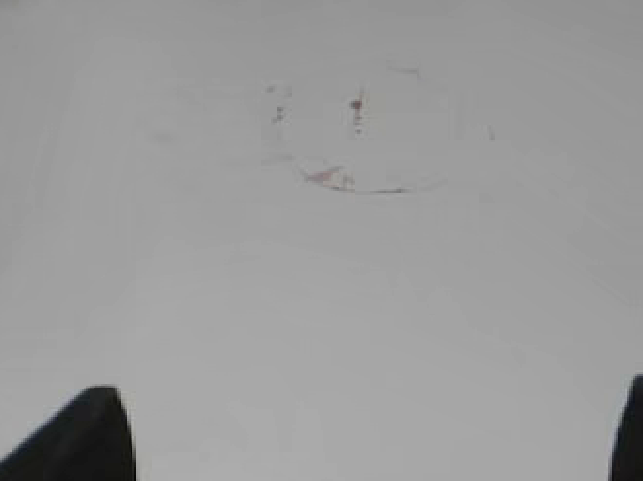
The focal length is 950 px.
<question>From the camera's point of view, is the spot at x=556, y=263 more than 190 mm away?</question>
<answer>yes</answer>
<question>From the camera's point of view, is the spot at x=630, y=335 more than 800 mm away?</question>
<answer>no</answer>
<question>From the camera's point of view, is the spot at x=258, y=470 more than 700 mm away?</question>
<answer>no</answer>
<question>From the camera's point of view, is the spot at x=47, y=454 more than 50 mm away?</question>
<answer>yes</answer>
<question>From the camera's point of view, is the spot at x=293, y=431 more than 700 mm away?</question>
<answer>no</answer>
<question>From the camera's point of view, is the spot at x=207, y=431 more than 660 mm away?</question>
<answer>no</answer>
